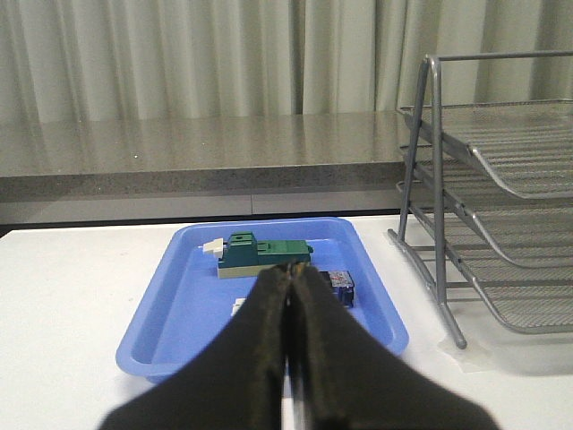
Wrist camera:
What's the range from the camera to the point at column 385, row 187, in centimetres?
75.2 cm
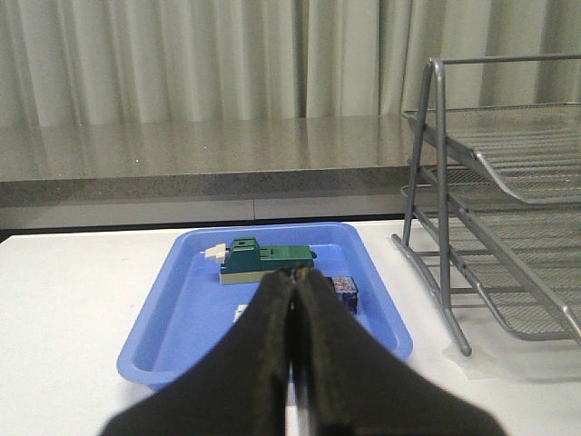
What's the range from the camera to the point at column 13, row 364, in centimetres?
44.1 cm
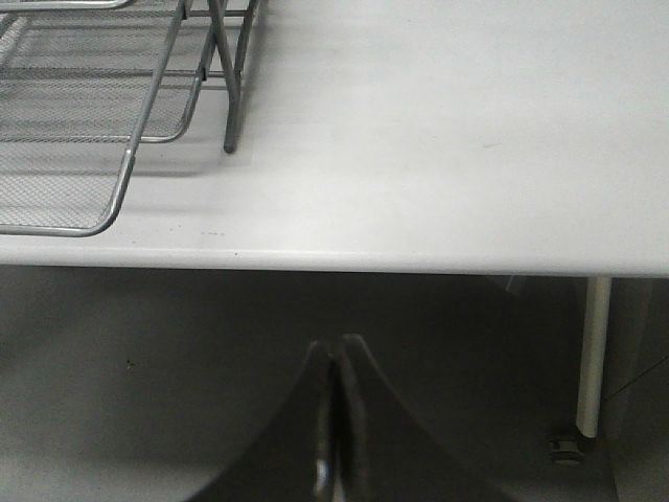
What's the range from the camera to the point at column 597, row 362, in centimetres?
91.6 cm
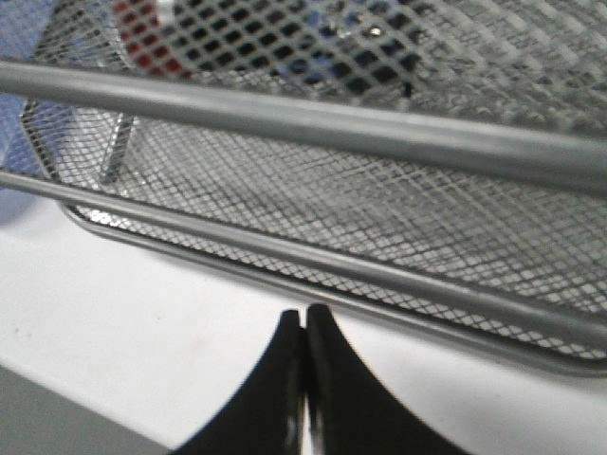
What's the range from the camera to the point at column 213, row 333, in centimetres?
23.4 cm
